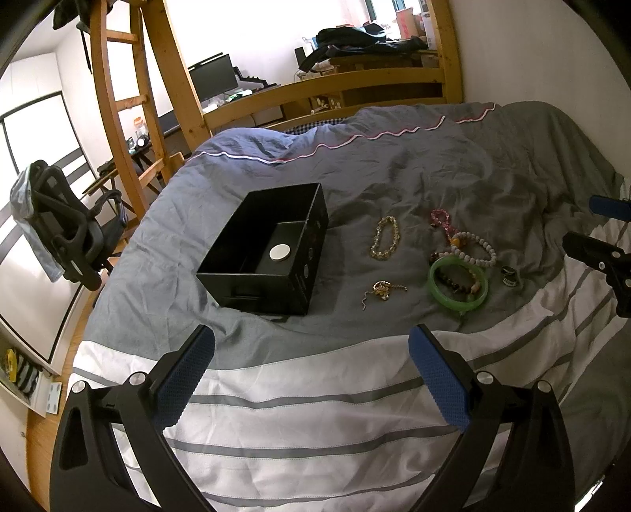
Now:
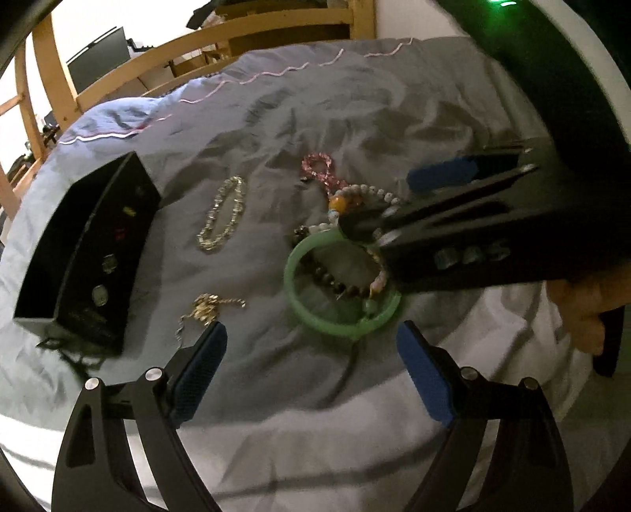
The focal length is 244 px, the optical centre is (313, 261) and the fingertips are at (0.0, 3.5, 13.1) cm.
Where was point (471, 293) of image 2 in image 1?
[523, 298]
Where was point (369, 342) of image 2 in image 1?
[468, 316]
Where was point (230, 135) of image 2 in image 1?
[381, 186]
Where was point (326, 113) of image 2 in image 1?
[443, 181]
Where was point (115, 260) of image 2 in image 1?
[312, 253]
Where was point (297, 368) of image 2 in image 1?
[435, 322]
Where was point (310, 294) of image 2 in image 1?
[441, 288]
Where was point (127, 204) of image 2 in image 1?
[318, 219]
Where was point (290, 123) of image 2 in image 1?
[420, 185]
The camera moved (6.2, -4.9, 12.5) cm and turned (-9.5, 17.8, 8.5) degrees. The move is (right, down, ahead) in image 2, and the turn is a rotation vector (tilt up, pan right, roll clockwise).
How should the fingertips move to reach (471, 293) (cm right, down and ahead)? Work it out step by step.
Match in image 1: (523, 298)
Lens distortion: large, but it mostly cancels out here
Without the rotation = (523, 298) rotated by (9.5, -17.8, -8.5) degrees = (416, 233)
Parallax in y = 233 - 293 = -60 px
Pixels from centre = 233 - 261 = -28 px
Depth = (focal length * move down - pixels from centre * move ahead) / parallax = (244 * (-4.9) - (-28) * 12.5) / (-60) = (-1195.6 - (-350)) / (-60) = -845.6 / (-60) = 14.1 cm
Right of the camera ~ 10.8 cm
Down from the camera ~ 2.2 cm
Offset = (right, down, depth) - fingertips = (10.8, 2.2, 14.1) - (0.0, 3.5, 13.1) = (10.8, -1.3, 1.0) cm
Is that point where the fingertips would close? no
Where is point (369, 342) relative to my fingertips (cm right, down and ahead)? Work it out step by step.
Match in image 1: (468, 316)
Lens distortion: large, but it mostly cancels out here
Without the rotation = (468, 316) rotated by (9.5, -17.8, -8.5) degrees = (378, 255)
Parallax in y = 255 - 342 = -87 px
Pixels from centre = 255 - 261 = -6 px
Depth = (focal length * move down - pixels from centre * move ahead) / parallax = (244 * (-4.9) - (-6) * 12.5) / (-87) = (-1195.6 - (-75)) / (-87) = -1120.6 / (-87) = 12.9 cm
Right of the camera ~ 3.1 cm
Down from the camera ~ 4.5 cm
Offset = (right, down, depth) - fingertips = (3.1, 4.5, 12.9) - (0.0, 3.5, 13.1) = (3.1, 1.0, -0.2) cm
Is that point where the fingertips would close? maybe
